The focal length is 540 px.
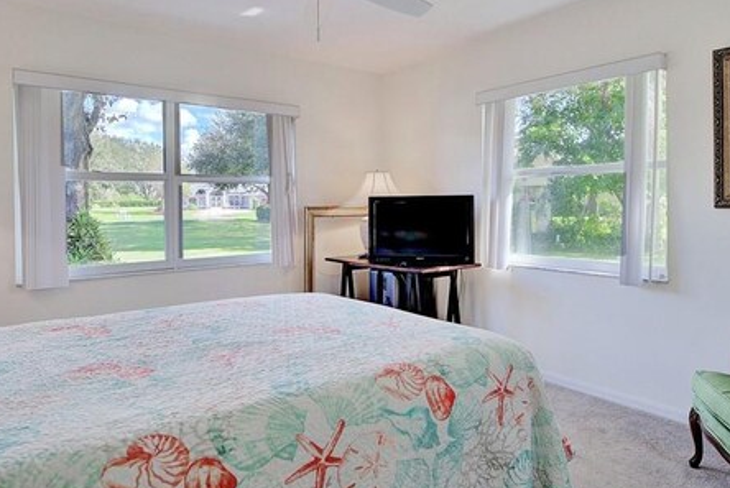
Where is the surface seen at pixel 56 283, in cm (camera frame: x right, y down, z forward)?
(-192, 23, 353)

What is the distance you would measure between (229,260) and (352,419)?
3110mm

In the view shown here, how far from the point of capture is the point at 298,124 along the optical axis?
4520mm

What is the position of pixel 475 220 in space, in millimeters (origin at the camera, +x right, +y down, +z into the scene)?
(860, -183, 4073)

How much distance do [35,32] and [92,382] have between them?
9.30 feet

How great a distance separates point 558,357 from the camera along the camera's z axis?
11.7ft

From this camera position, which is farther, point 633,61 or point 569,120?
point 569,120

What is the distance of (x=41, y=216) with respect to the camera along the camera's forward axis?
3466mm

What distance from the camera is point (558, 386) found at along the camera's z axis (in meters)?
3.54

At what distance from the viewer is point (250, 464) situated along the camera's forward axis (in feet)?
4.06

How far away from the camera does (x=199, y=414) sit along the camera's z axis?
1.27 m

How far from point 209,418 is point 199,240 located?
10.3ft

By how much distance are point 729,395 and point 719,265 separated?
953 mm

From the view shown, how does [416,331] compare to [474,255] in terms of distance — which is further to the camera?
[474,255]

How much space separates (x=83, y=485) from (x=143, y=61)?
3.39 m

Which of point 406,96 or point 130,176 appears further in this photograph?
point 406,96

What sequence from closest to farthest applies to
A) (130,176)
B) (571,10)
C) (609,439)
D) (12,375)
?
(12,375)
(609,439)
(571,10)
(130,176)

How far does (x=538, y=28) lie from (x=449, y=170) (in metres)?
1.27

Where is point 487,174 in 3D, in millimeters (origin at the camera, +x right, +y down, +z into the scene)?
(917, -518, 3912)

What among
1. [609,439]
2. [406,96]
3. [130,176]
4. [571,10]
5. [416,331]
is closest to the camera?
[416,331]

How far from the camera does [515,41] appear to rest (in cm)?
368

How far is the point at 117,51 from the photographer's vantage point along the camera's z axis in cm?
370

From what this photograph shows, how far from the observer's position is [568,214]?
3563 millimetres
